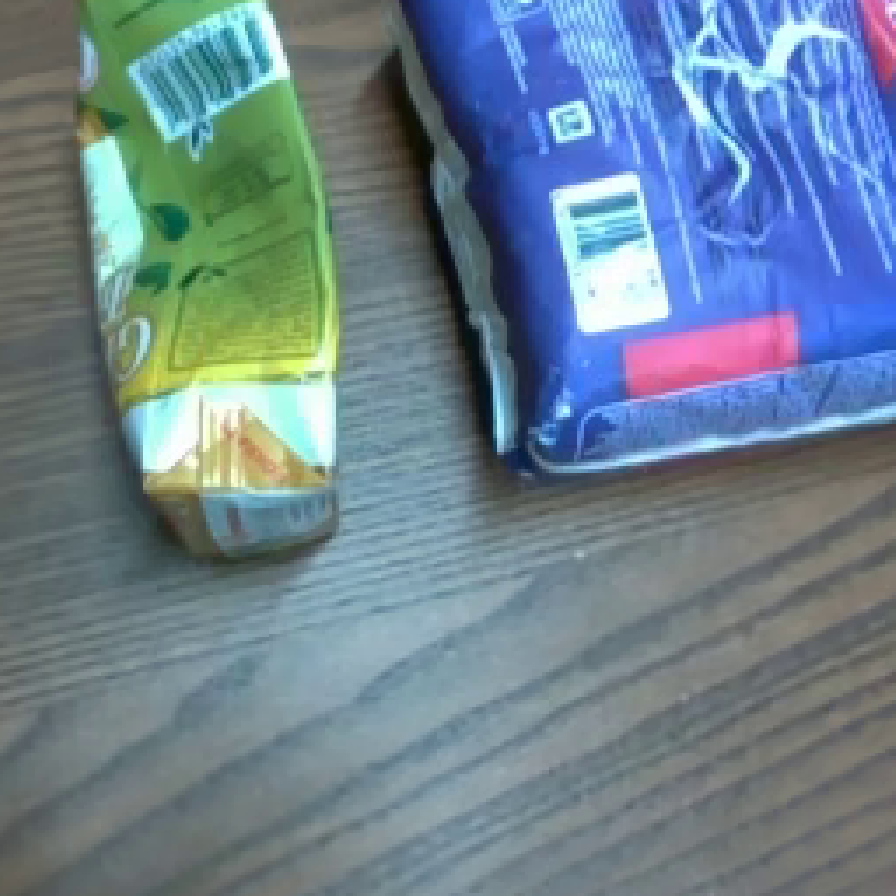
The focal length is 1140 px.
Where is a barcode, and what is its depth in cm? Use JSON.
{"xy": [222, 61], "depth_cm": 24.3}
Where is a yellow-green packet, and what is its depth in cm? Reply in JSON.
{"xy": [204, 187], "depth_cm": 25.0}
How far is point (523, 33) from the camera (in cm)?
25.1
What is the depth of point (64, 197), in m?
0.297
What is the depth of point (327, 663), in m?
0.267
